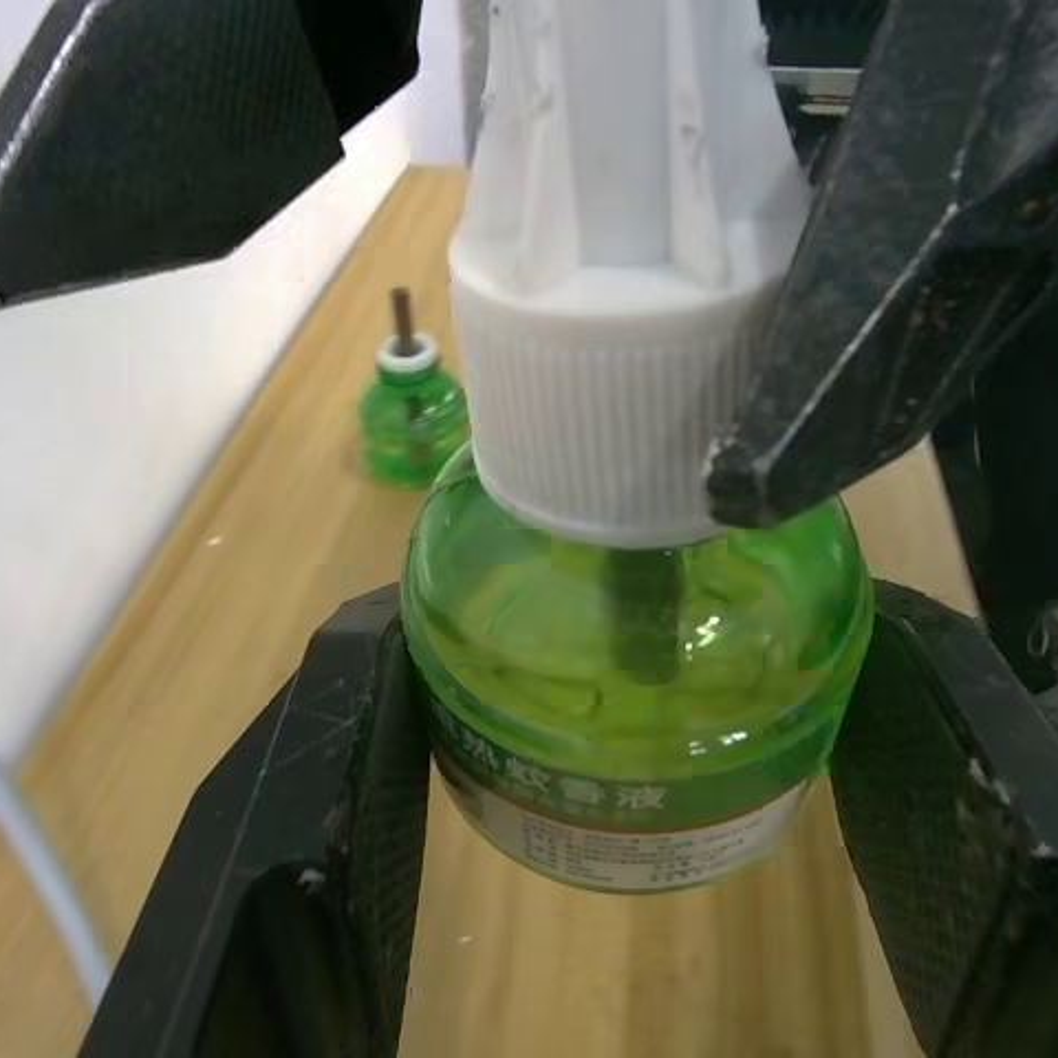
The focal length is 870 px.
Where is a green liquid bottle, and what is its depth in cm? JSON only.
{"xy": [642, 704], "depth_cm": 6.7}
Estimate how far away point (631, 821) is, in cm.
7.0
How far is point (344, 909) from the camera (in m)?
0.06
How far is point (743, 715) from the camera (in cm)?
6.8
